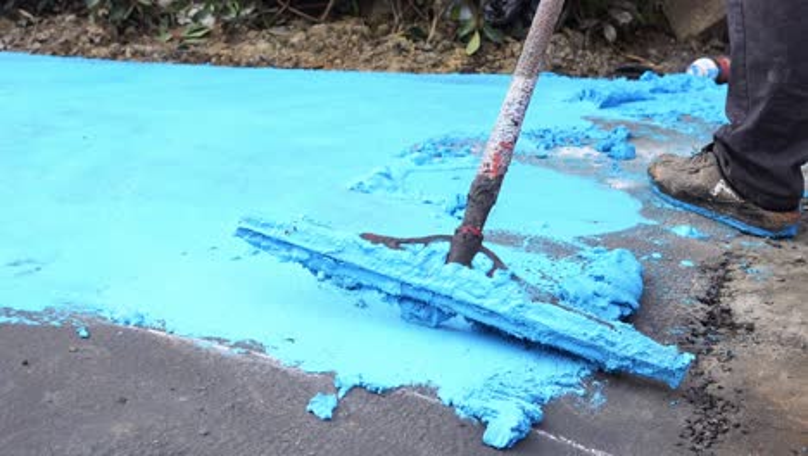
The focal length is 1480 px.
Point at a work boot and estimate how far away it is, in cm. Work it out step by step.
Pixel: (715, 196)
Opposite edges: (651, 163), (795, 234)
Size in pixels = sqrt((795 - 651)^2 + (234 - 163)^2) = 161 px
Actual size ≈ 29.1 cm
Depth = focal length * actual size / size in pixels = 1480 * 29.1 / 161 = 267.5 cm
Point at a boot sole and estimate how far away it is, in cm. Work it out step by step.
Pixel: (727, 218)
Opposite edges: (651, 187), (795, 235)
Size in pixels = sqrt((795 - 651)^2 + (235 - 187)^2) = 152 px
Actual size ≈ 26.5 cm
Depth = focal length * actual size / size in pixels = 1480 * 26.5 / 152 = 258.0 cm
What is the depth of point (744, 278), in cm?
237.5
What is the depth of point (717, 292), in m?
2.327
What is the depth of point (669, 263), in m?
2.438
